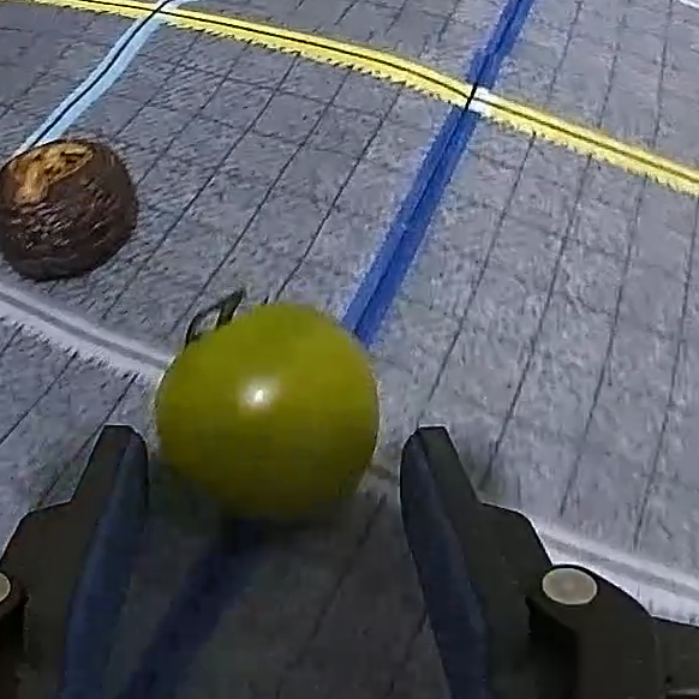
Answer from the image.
Can the hand, opened 2.1 cm, get around the green fruit near (266, 408)?
nope
So how far away from us is the green fruit near (266, 408) in this picture?
11 cm
